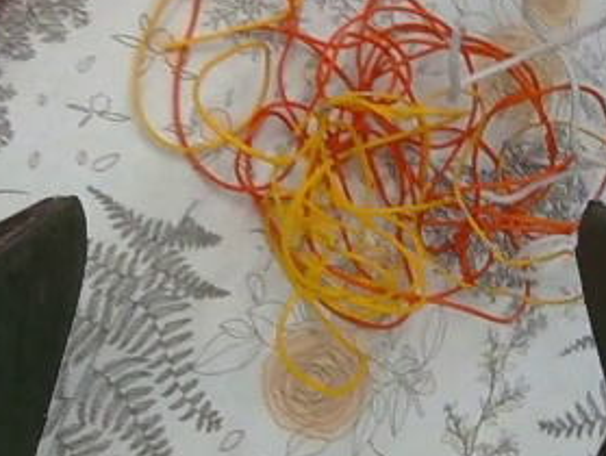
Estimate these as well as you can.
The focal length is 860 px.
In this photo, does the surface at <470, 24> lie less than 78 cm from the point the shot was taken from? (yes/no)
yes
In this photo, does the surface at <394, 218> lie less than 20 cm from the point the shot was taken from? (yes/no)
no
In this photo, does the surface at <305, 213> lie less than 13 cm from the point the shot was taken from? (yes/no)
no
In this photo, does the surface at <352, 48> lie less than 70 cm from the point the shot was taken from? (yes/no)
yes
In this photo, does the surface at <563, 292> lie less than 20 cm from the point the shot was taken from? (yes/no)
no
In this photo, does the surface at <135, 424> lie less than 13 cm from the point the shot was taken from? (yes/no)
no
